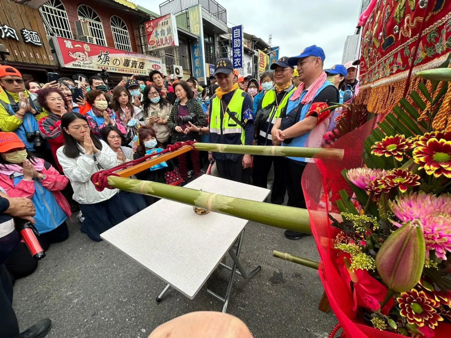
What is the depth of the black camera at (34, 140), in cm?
264.6
